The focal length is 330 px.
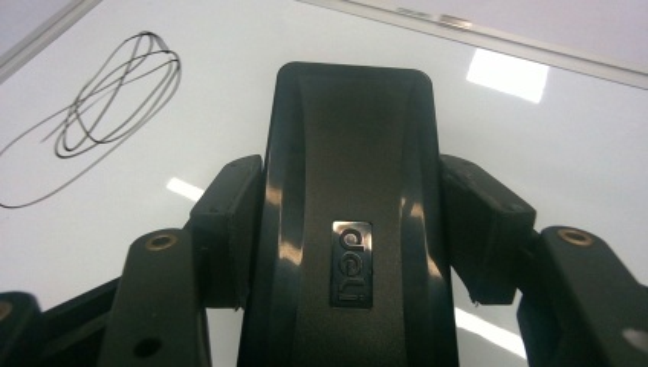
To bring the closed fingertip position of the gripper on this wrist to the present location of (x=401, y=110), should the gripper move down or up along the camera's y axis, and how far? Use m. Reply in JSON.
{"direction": "up", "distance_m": 0.026}

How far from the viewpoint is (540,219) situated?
0.157m

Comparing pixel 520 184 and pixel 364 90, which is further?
pixel 520 184

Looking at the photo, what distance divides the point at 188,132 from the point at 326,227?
0.137 meters

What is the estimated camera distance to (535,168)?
169mm

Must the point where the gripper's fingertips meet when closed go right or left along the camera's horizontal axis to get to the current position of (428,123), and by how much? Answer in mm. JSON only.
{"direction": "right", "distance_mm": 19}

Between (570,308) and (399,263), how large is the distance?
32 millimetres

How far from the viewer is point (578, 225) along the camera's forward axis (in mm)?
155

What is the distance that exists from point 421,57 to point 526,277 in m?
0.171

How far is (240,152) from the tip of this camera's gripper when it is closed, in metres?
0.089

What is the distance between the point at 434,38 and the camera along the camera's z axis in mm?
213

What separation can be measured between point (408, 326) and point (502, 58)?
19.4 cm

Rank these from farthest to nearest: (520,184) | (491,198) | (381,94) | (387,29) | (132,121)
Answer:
(387,29), (132,121), (520,184), (381,94), (491,198)

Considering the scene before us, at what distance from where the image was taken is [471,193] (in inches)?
2.95

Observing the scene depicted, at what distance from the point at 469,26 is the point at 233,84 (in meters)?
0.157

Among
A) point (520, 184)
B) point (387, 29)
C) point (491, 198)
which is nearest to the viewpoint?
point (491, 198)

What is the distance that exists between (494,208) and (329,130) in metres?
0.043

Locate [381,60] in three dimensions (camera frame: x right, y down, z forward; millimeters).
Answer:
(36, -77, 208)

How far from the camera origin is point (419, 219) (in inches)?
3.13

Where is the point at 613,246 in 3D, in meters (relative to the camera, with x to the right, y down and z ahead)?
(0.132, 0.029, 0.150)

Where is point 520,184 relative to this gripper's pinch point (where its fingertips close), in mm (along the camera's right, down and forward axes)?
(90, -6, 53)

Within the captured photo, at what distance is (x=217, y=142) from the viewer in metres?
0.182

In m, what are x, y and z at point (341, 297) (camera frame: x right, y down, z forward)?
(0.004, 0.025, 0.072)

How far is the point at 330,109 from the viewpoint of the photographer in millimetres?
90

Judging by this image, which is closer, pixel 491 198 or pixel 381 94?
pixel 491 198

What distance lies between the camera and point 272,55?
8.32 inches
